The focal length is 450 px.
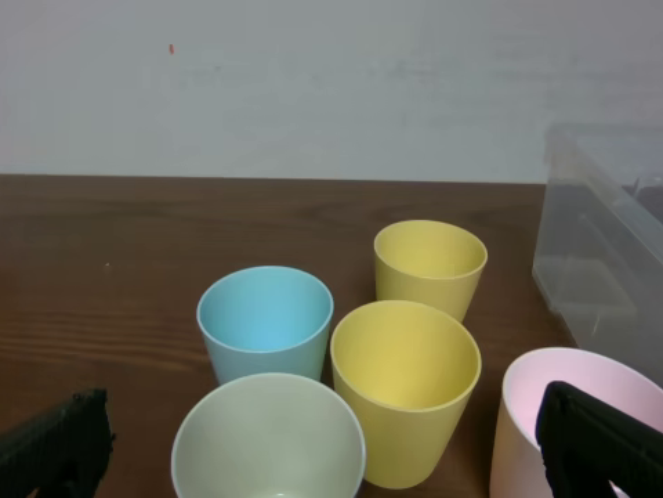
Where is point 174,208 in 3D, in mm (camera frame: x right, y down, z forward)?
(-188, -49, 531)

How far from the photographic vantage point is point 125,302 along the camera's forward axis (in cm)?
38.2

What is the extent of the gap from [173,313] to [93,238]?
6.65 inches

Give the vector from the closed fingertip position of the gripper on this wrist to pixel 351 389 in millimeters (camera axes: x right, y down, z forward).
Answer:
(13, 31, 112)

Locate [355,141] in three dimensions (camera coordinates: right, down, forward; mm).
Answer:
(30, -138, 580)

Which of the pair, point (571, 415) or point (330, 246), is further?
point (330, 246)

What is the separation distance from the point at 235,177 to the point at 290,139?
0.310 feet

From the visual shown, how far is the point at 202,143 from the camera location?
582 millimetres

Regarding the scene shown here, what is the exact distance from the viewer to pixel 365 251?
461mm

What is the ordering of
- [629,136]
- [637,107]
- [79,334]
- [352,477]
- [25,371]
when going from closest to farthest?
[352,477] < [25,371] < [79,334] < [629,136] < [637,107]

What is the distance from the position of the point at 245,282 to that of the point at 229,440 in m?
0.10

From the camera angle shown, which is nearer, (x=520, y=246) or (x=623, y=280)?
(x=623, y=280)

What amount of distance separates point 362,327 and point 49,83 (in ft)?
1.74

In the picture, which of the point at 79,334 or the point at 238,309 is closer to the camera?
the point at 238,309

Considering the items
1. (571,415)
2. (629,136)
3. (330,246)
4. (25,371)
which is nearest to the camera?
(571,415)

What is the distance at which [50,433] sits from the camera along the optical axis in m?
0.07

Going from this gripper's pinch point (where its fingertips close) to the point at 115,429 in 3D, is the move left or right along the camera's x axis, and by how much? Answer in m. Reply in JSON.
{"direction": "left", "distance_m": 0.133}

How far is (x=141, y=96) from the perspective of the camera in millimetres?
550

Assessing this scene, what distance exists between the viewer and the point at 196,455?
0.19 meters

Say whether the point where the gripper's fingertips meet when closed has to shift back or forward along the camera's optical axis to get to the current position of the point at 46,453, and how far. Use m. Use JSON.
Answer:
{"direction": "back", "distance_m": 0.023}

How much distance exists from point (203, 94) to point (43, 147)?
9.39 inches

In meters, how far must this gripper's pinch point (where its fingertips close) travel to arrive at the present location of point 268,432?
0.13

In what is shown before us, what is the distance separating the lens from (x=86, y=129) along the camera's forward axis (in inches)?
22.54

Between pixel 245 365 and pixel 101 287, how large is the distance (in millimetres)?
239

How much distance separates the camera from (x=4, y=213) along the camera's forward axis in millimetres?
512

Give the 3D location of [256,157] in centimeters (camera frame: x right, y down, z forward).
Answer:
(-10.0, -12.1, 59.0)

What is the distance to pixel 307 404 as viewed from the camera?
0.21 m
